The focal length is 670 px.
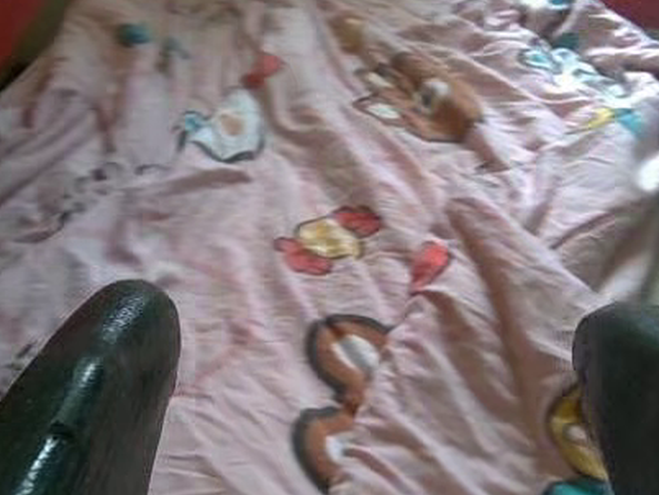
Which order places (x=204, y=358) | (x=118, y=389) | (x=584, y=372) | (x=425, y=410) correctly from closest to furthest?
1. (x=118, y=389)
2. (x=584, y=372)
3. (x=425, y=410)
4. (x=204, y=358)

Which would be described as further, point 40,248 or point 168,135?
point 168,135

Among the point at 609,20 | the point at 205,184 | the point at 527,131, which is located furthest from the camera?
the point at 609,20

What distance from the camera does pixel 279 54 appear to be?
2.878ft

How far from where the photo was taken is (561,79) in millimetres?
993

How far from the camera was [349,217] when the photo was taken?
67.8cm

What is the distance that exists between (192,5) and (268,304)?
2.230 ft

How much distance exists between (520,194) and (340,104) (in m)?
0.281

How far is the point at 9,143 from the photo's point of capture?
0.694 m

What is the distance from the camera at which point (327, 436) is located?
1.553 ft

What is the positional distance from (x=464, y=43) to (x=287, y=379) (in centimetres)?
73.9

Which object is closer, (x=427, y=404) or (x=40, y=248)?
(x=427, y=404)

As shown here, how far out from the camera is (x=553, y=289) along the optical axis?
483mm

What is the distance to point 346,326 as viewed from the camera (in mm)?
557

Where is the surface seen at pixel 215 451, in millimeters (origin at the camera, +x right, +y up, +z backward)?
(-79, -141, -445)

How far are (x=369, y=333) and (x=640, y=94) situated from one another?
0.553 metres

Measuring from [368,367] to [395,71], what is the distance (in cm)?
56.3

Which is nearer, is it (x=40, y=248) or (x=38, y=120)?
(x=40, y=248)

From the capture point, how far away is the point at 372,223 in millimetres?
666

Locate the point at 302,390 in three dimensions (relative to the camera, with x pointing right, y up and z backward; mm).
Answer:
(-22, -111, -505)

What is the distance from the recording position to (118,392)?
0.074 meters

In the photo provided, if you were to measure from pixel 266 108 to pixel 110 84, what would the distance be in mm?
188

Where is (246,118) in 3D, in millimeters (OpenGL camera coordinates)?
(-98, 149, -778)
